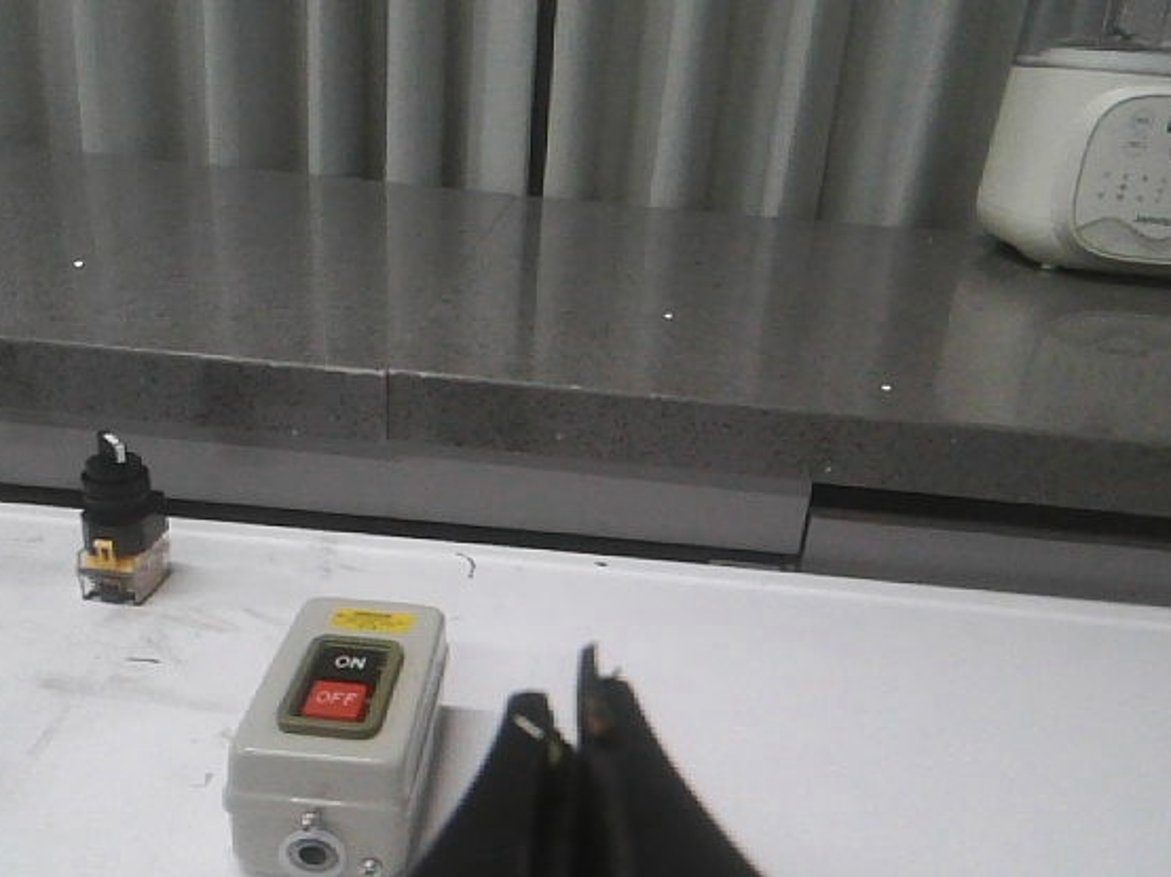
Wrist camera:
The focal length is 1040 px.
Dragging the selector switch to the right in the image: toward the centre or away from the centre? Toward the centre.
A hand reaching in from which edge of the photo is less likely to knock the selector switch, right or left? Right.
